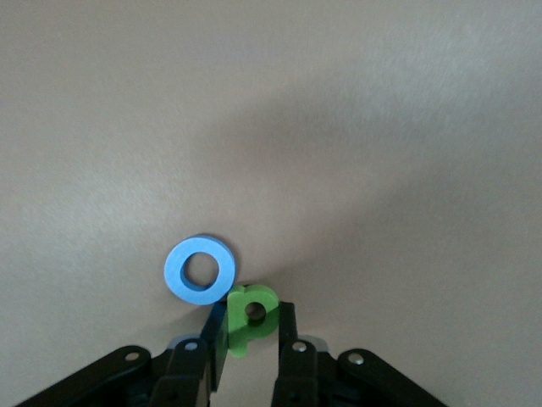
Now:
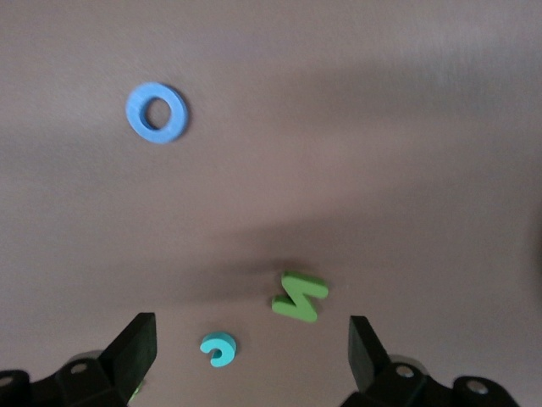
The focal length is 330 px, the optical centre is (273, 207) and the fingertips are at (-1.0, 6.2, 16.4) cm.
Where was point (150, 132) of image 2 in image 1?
[198, 295]
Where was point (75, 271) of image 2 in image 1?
out of view
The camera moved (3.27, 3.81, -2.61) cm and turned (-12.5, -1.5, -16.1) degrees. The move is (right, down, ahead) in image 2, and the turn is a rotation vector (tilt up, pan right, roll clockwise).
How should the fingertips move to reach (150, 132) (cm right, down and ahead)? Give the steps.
Match in image 1: (198, 295)
Lens distortion: small
With the camera's turn undone = (198, 295) rotated by (12.5, 1.5, 16.1) degrees = (198, 200)
Shift in y = 200 - 132 = 68 px
Pixels from centre = 200 - 207 = -7 px
Depth = (focal length * move down - pixels from centre * move ahead) / shift = (330 * 3.81 - (-7) * (-2.61)) / 68 = (1257.3 - 18.27) / 68 = 1239.03 / 68 = 18.2 cm
Right of the camera = (x - centre x) * depth / focal length = (150 - 273) * 18.2 / 330 = -6.8 cm
Down from the camera = (y - centre y) * depth / focal length = (132 - 207) * 18.2 / 330 = -4.1 cm
Offset = (right, down, depth) - fingertips = (-6.8, -4.1, 18.2) - (-1.0, 6.2, 16.4) = (-5.8, -10.3, 1.8) cm
Between the fingers? no
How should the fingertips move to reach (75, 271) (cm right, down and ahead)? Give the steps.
Match in image 1: out of view, so can't triangulate
Estimated depth: about 22.3 cm
Right of the camera = (x - centre x) * depth / focal length = (75 - 273) * 22.3 / 330 = -13.4 cm
Down from the camera = (y - centre y) * depth / focal length = (271 - 207) * 22.3 / 330 = 4.3 cm
Offset = (right, down, depth) - fingertips = (-13.4, 4.3, 22.3) - (-1.0, 6.2, 16.4) = (-12.4, -1.9, 5.9) cm
Between the fingers? no
